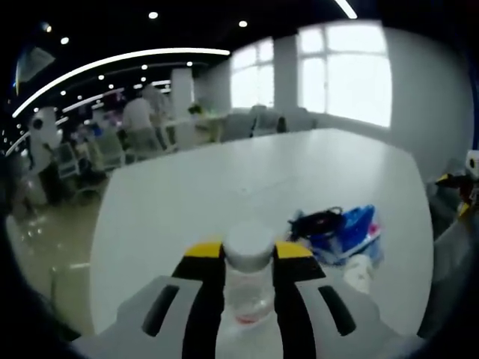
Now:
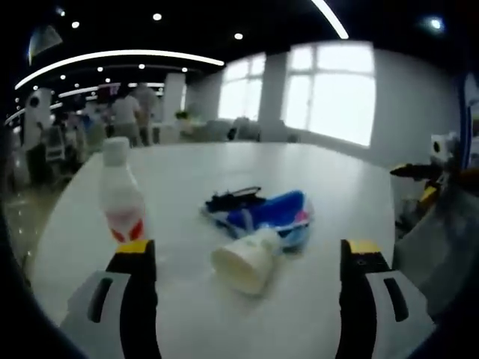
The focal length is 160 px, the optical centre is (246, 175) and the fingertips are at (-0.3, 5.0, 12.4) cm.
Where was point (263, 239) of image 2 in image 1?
[366, 268]
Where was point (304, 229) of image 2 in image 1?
[378, 241]
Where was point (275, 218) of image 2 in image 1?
[354, 236]
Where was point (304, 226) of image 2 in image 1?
[377, 238]
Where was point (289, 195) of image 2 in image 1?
[364, 212]
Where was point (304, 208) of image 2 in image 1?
[373, 220]
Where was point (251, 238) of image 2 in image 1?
[358, 271]
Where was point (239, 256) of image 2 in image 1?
[361, 292]
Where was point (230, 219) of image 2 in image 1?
[314, 244]
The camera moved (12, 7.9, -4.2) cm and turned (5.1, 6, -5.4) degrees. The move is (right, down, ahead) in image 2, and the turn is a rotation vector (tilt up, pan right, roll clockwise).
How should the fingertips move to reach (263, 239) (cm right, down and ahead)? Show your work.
Match in image 1: (366, 268)
Lens distortion: too large to triangulate
Depth by eye ≈ 19.3 cm
Right of the camera ≈ 2.2 cm
Down from the camera ≈ 8.3 cm
Offset = (right, down, depth) − fingertips = (2.2, 8.3, 19.3) − (-0.3, 5.0, 12.4) = (2.5, 3.3, 6.9) cm
Between the fingers? no
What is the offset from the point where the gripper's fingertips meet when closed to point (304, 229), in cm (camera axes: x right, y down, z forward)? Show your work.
Match in image 1: (378, 241)
Lens distortion: too large to triangulate
Depth by eye ≈ 27.3 cm
Right of the camera ≈ 10.9 cm
Down from the camera ≈ 10.2 cm
Offset = (right, down, depth) − fingertips = (10.9, 10.2, 27.3) − (-0.3, 5.0, 12.4) = (11.2, 5.2, 14.9) cm
Between the fingers? no
